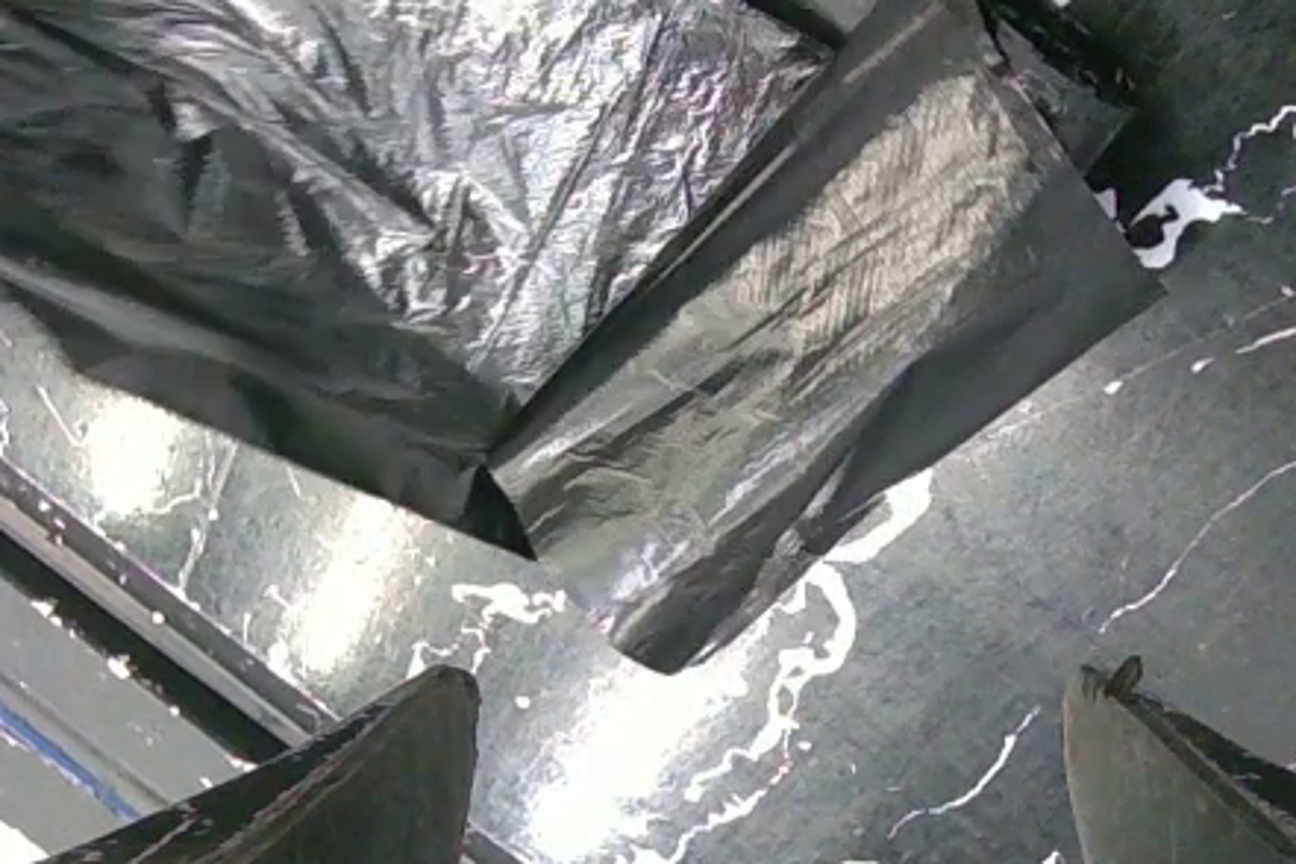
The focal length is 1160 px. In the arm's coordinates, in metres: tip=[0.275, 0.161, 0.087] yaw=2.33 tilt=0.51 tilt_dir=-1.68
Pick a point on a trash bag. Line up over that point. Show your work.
Trash bag: pixel (360, 157)
Where the gripper would land: (923, 464)
Error right in the image ≈ -0.107 m
Error up in the image ≈ 0.052 m
Image right, in the arm's axes = (cos(yaw), sin(yaw)) = (cos(2.33), sin(2.33)) = (-0.688, 0.725)
Image up, in the arm's axes = (-sin(yaw), cos(yaw)) = (-0.725, -0.688)
Move = error right * image right + error up * image up = -0.107 * (-0.688, 0.725) + 0.052 * (-0.725, -0.688) = (0.036, -0.113) m
Goal = tip + move = (0.275, 0.161) + (0.036, -0.113) = (0.311, 0.048) m
Length of the move = sqrt(0.036^2 + (-0.113)^2) = 0.119 m
Already lined up (within 0.02 m)? 0.119 >= 0.02, so no
